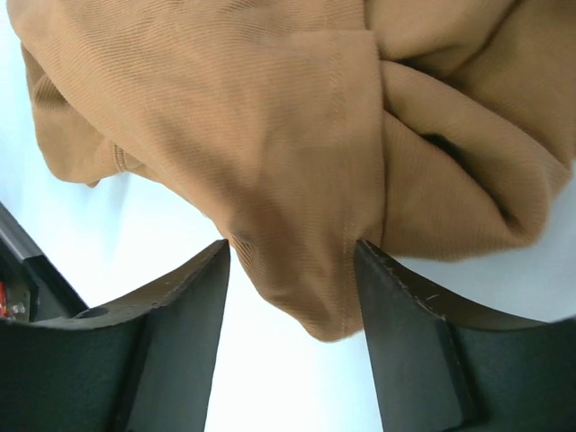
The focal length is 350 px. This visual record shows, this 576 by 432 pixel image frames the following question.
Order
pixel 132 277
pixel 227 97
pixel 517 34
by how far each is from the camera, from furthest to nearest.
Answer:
pixel 132 277, pixel 227 97, pixel 517 34

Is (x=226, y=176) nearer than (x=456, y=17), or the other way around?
(x=456, y=17)

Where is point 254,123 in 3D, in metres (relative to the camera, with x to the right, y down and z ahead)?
(-0.014, -0.039, 0.138)

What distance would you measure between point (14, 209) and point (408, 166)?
0.455 m

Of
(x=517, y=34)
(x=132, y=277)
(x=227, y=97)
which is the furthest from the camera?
(x=132, y=277)

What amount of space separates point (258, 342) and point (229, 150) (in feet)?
0.420

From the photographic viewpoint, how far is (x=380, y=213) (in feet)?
0.455

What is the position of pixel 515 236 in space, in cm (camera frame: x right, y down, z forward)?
(7.2, 0.3, 11.3)

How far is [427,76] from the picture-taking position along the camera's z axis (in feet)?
0.393

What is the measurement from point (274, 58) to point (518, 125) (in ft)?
0.289

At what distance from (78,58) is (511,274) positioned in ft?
0.718

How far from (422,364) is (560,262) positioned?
0.095 m

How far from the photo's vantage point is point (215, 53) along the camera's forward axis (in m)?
0.139

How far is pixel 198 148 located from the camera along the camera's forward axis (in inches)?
6.01

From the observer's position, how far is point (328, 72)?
0.129 meters

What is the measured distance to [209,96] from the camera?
144 millimetres

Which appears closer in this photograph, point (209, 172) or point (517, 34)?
point (517, 34)

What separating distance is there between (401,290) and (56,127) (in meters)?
0.233

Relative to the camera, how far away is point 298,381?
210 millimetres

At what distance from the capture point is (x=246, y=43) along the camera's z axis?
138mm

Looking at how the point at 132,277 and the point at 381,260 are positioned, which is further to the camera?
the point at 132,277

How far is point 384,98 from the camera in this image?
4.98 inches

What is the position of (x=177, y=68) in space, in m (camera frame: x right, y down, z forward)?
(-0.047, -0.066, 0.149)
